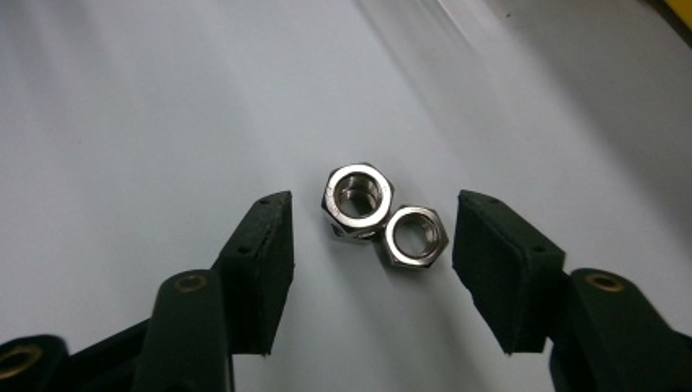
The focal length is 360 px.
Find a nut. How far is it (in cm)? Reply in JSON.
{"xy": [359, 191], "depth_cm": 12.8}
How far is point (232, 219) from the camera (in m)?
0.132
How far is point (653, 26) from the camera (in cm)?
15.4
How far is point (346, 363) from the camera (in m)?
0.119
